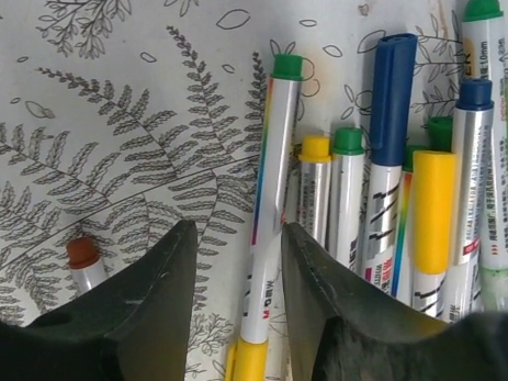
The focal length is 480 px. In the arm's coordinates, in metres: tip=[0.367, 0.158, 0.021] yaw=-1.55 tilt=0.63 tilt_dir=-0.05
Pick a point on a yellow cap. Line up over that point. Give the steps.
Yellow cap: pixel (436, 164)
Spot straight below the gripper: (236, 215)
Offset right in the picture ≈ 0.059 m
Offset up in the picture ≈ 0.022 m
Picture right, in the arm's axes = (cos(yaw), sin(yaw)) = (cos(-1.55), sin(-1.55)) = (0.021, -1.000)
Picture up, in the arm's axes = (-sin(yaw), cos(yaw)) = (1.000, 0.021)
Move = offset right × picture right + offset up × picture up = 0.059 × (0.021, -1.000) + 0.022 × (1.000, 0.021) = (0.023, -0.059) m
New position = tip + move = (0.367, 0.158) + (0.023, -0.059) = (0.390, 0.099) m
Length of the move = √(0.023² + (-0.059)²) = 0.063 m
Lined up before moving (within 0.02 m)? 0.063 ≥ 0.02, so no
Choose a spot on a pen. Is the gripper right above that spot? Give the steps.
Pen: pixel (245, 372)
Spot straight below the gripper: (236, 215)
Offset right in the picture ≈ 0.002 m
Offset up in the picture ≈ -0.058 m
Picture right, in the arm's axes = (cos(yaw), sin(yaw)) = (cos(-1.55), sin(-1.55)) = (0.021, -1.000)
Picture up, in the arm's axes = (-sin(yaw), cos(yaw)) = (1.000, 0.021)
Move = offset right × picture right + offset up × picture up = 0.002 × (0.021, -1.000) + (-0.058) × (1.000, 0.021) = (-0.058, -0.003) m
New position = tip + move = (0.367, 0.158) + (-0.058, -0.003) = (0.309, 0.155) m
Length of the move = √((-0.058)² + (-0.003)²) = 0.058 m
Lined up (within 0.02 m)? 0.058 ≥ 0.02, so no
